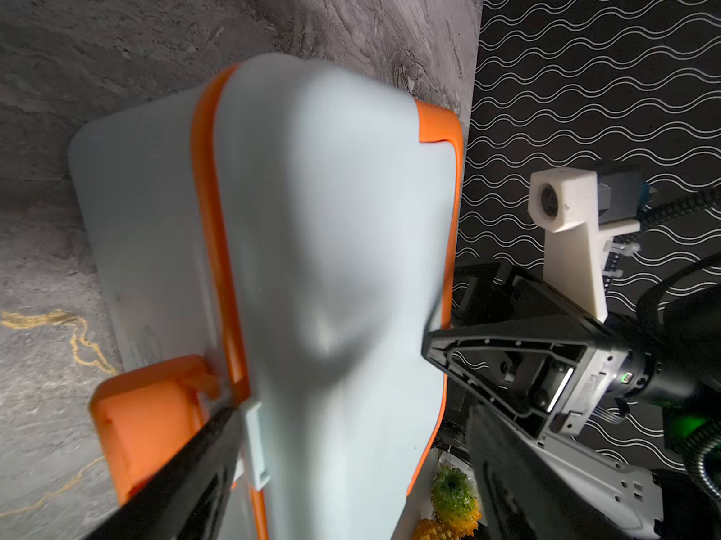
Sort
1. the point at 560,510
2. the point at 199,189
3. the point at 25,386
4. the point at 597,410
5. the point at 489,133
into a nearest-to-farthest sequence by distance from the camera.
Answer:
the point at 560,510 → the point at 199,189 → the point at 25,386 → the point at 597,410 → the point at 489,133

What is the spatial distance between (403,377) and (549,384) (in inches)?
3.52

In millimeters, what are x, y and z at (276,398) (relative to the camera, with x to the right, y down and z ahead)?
(-27, 38, 99)

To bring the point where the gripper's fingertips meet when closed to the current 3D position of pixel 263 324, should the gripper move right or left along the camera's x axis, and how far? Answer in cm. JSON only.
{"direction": "left", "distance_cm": 2.9}

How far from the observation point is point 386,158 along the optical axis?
0.10 meters

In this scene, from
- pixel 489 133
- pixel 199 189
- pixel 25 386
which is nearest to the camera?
pixel 199 189

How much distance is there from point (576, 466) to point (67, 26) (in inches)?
22.44

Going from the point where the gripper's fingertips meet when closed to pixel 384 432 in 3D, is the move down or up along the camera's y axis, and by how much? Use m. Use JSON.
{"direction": "down", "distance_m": 0.026}

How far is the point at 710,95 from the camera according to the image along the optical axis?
1.583 feet

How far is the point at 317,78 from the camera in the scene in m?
0.08

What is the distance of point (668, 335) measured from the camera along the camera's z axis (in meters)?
0.20

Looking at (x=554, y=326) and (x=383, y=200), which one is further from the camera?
(x=554, y=326)

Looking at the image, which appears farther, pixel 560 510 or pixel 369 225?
pixel 369 225

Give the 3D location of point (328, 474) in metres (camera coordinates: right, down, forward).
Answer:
(-0.011, 0.065, 0.106)

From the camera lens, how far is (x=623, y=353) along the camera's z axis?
176mm

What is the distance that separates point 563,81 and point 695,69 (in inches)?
7.31

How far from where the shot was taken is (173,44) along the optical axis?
0.18m

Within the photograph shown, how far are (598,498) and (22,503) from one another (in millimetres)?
505

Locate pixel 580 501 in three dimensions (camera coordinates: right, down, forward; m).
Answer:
(0.045, 0.045, 0.065)

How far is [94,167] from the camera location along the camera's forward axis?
0.13 m

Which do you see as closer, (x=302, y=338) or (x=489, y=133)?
(x=302, y=338)

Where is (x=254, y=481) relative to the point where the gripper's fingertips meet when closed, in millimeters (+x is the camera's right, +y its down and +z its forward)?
(-34, 19, 4)

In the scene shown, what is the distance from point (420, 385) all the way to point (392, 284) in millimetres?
86

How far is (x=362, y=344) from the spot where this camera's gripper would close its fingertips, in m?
0.03

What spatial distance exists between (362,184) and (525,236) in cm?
66.3

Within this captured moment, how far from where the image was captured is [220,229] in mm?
89

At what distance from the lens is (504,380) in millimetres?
192
